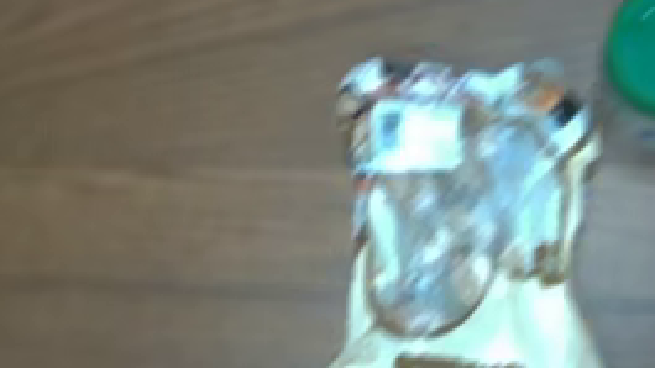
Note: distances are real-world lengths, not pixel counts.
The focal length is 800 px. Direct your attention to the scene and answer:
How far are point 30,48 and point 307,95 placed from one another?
215mm

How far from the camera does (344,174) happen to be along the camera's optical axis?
49.5cm

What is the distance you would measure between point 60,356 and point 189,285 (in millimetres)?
105

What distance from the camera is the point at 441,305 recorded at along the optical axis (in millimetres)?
436

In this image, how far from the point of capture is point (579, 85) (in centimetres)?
46.9

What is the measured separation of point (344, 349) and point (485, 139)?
0.14m

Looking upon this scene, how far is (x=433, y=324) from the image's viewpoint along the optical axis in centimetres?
43.5

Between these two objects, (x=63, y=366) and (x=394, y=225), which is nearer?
(x=394, y=225)

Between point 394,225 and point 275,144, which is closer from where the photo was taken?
point 394,225

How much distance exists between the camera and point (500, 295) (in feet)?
1.39

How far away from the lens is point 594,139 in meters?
0.43

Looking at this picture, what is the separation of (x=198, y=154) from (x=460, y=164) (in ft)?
0.58

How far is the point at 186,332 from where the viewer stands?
50.2 cm

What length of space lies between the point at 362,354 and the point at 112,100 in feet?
0.81

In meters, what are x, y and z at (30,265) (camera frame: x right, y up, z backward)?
(-0.205, -0.057, -0.541)

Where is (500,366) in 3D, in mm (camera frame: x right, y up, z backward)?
(89, -95, -416)

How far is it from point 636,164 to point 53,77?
15.22 inches

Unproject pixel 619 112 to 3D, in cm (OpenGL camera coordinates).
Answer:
(14.5, 3.5, -41.2)

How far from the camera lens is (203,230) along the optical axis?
0.51 m

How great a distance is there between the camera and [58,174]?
0.55 meters
